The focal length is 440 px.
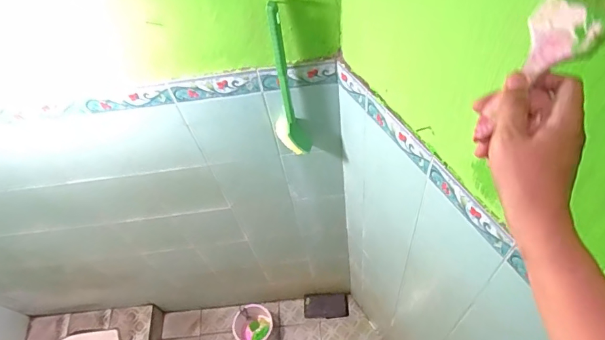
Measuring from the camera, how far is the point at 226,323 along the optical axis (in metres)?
2.362

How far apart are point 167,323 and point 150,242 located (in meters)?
0.750

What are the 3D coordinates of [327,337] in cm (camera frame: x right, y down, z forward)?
(12.7, 86.0, 225.2)

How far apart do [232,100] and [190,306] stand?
163.2 cm

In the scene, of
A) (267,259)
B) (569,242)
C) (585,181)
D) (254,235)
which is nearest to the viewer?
(569,242)

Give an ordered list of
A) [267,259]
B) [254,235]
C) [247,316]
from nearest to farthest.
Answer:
1. [254,235]
2. [267,259]
3. [247,316]

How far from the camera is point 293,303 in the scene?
7.620ft

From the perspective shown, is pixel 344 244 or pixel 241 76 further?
pixel 344 244

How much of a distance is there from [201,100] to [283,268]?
114.1 centimetres

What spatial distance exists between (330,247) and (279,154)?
2.338 ft

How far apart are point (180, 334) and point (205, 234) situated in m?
0.879

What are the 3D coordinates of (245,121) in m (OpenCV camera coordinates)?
(-0.148, -0.125, 1.143)

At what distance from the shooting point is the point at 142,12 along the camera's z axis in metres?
0.876

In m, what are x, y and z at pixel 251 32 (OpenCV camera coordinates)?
(-0.106, -0.284, 0.913)

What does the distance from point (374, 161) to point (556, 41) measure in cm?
71.9

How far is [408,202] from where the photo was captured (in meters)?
1.003

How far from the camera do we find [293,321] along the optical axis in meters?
2.307

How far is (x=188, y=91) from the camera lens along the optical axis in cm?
102.4

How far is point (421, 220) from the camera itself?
3.294 ft

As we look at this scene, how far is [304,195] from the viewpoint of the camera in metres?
1.461

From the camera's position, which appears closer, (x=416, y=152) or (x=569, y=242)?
(x=569, y=242)

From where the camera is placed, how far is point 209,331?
7.750 ft

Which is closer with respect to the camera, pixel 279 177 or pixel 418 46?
pixel 418 46
